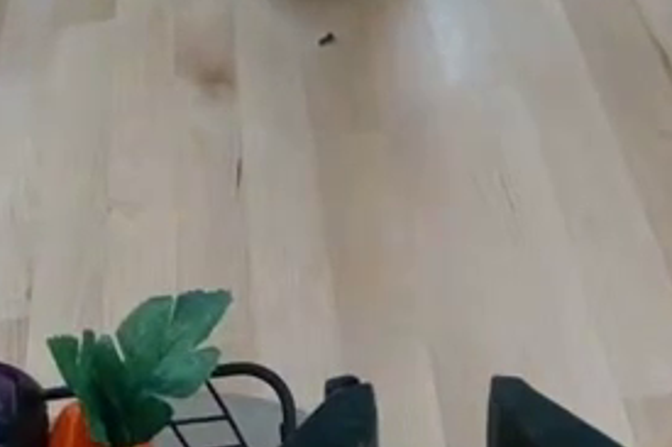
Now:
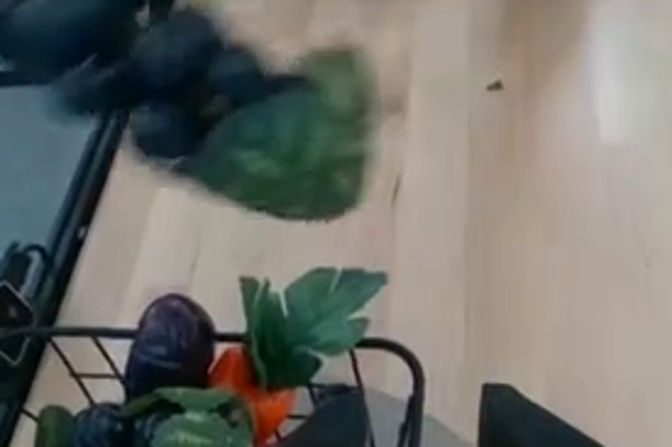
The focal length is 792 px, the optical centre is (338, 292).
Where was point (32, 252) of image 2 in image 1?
out of view
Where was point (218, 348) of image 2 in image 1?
[52, 407]
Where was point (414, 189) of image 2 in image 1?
[257, 166]
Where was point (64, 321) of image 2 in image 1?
out of view
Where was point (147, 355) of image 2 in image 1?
out of view
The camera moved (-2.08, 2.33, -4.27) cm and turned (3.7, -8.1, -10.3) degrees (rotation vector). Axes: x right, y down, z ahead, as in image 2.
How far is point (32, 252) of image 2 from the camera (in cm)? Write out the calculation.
In image 1: out of view, so can't triangulate
Estimated depth ~ 57.2 cm
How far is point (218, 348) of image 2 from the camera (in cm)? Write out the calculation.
In image 1: (52, 407)
Lens distortion: small
Corrected for the turn = (52, 407) rotated by (-3.7, 8.1, 10.3) degrees = (151, 412)
Shift in x = 151 - 218 = -67 px
Pixels from centre = 151 - 338 = -187 px
Depth = (focal length * move right - pixels from centre * move ahead) / shift = (792 * (-2.08) - (-187) * (-4.27)) / (-67) = (-1647.36 - 798.49) / (-67) = -2445.85 / (-67) = 36.5 cm
